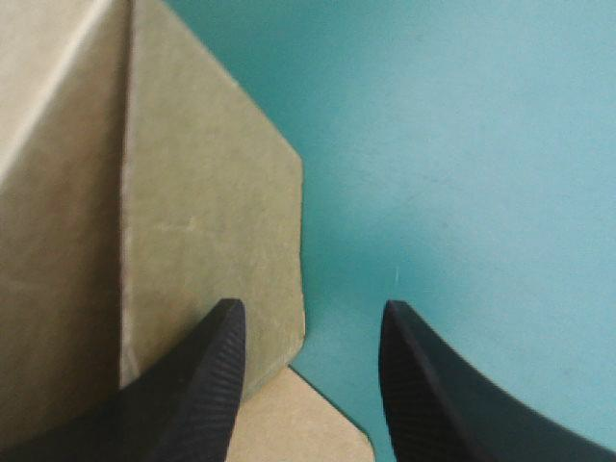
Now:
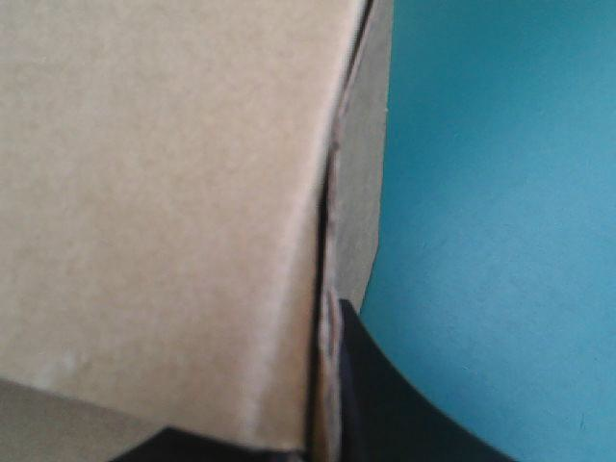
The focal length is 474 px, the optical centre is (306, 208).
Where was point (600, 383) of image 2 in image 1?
[402, 249]
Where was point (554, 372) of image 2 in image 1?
[367, 250]
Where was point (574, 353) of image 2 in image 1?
[379, 230]
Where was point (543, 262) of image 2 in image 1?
[347, 159]
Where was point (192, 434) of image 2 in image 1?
on the gripper
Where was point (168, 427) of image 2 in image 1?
on the gripper
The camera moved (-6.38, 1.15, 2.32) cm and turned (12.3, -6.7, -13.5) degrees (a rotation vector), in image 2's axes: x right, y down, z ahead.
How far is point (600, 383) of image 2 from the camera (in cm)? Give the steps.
Match in image 1: (402, 249)
Lens distortion: small
Without the rotation = (402, 249) rotated by (-12.3, 6.7, 13.5) degrees = (441, 388)
Parallax in x = 441 - 600 = -159 px
Pixels from centre = 441 - 306 = 135 px
Depth = (focal length * move right - pixels from centre * move ahead) / parallax = (474 * (-6.38) - 135 * 2.32) / (-159) = (-3024.12 - 313.2) / (-159) = -3337.32 / (-159) = 21.0 cm
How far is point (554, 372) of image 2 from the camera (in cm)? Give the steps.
Match in image 1: (367, 250)
Lens distortion: small
Without the rotation = (367, 250) rotated by (-12.3, 6.7, 13.5) degrees = (404, 379)
Parallax in x = 404 - 554 = -150 px
Pixels from centre = 404 - 306 = 98 px
Depth = (focal length * move right - pixels from centre * move ahead) / parallax = (474 * (-6.38) - 98 * 2.32) / (-150) = (-3024.12 - 227.36) / (-150) = -3251.48 / (-150) = 21.7 cm
